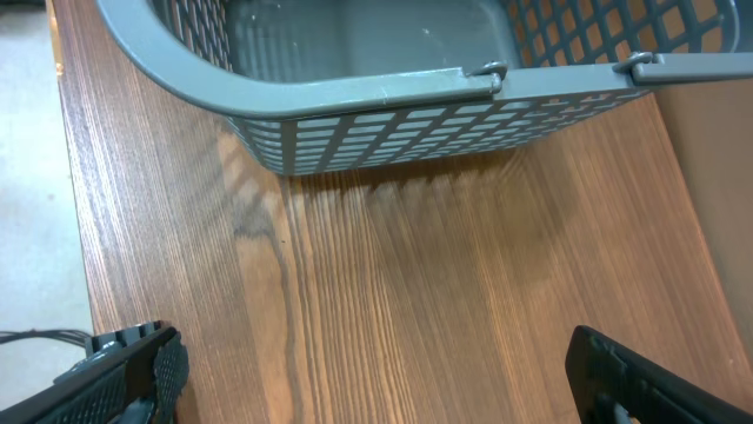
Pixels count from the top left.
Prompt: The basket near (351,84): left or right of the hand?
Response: Left.

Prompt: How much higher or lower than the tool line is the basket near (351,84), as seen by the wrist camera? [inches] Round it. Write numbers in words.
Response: Up two inches.

